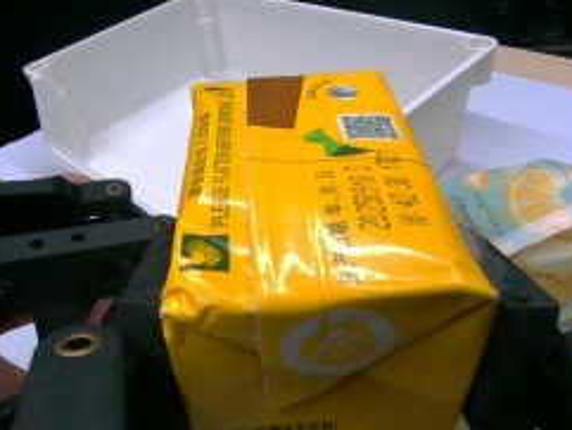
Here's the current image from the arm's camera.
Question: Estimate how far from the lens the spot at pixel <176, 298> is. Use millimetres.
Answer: approximately 66mm

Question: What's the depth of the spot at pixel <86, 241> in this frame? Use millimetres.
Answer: approximately 135mm

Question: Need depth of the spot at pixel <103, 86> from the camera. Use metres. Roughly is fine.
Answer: approximately 0.44m

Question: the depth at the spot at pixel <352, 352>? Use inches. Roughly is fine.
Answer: approximately 3in

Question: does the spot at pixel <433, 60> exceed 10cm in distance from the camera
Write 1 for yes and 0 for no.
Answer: 1

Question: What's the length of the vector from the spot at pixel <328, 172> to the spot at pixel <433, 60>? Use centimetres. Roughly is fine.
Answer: approximately 30cm

